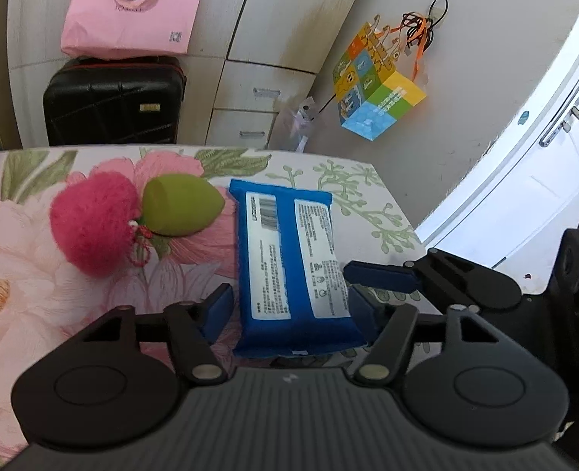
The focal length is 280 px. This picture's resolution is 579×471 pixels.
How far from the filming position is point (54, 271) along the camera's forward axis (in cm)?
12.6

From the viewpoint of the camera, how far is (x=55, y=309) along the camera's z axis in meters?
0.12

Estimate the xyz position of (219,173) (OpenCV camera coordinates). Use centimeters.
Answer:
(-5.7, -5.0, 22.5)

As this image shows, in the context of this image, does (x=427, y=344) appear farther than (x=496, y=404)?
Yes

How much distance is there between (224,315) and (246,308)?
1.20 inches

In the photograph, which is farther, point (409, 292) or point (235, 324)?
point (409, 292)

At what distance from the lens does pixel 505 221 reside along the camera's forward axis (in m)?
0.73

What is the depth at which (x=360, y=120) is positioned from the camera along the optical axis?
60.3cm

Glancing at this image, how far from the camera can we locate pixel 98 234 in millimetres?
123

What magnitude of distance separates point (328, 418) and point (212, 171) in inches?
8.22

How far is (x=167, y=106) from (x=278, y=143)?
52.3 cm

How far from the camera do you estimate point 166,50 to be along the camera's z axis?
483 mm

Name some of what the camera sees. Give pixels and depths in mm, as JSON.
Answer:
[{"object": "blue wipes pack", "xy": [291, 263], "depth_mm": 176}, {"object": "bag", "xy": [129, 21], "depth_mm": 406}, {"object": "pompom", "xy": [95, 223], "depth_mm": 124}, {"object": "suitcase", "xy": [111, 102], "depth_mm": 477}, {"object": "sponge", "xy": [180, 207], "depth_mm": 162}, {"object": "tabletop", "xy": [380, 201], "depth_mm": 294}]

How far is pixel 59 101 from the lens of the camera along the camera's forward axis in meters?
0.41

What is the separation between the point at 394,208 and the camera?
0.978 ft

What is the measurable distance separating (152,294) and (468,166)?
1.871 feet

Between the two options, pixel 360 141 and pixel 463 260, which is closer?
pixel 463 260

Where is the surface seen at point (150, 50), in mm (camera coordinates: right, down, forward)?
(-304, -400, 471)
